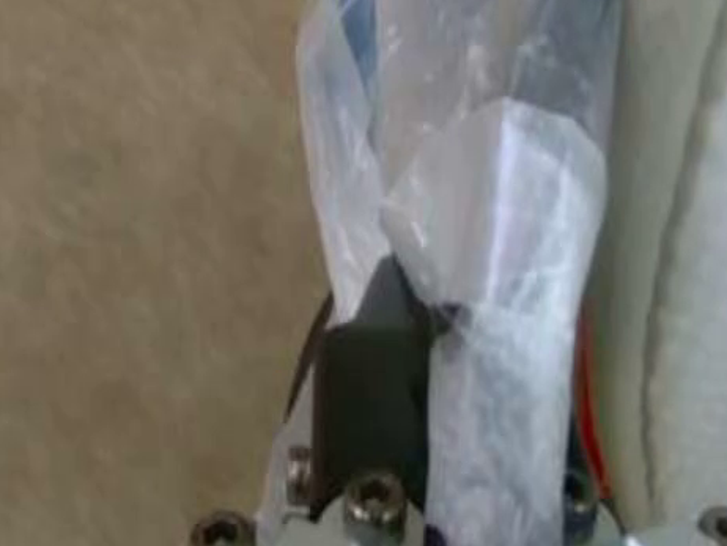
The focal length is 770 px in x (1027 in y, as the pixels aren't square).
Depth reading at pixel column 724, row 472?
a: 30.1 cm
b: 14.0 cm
b
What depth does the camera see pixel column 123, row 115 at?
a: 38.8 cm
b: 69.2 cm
a
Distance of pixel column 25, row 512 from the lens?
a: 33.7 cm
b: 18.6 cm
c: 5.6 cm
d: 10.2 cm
a
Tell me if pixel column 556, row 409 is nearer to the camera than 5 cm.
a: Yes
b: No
b
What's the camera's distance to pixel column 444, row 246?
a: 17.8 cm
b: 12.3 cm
b
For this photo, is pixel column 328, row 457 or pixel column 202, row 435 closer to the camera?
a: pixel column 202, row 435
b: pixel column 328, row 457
b
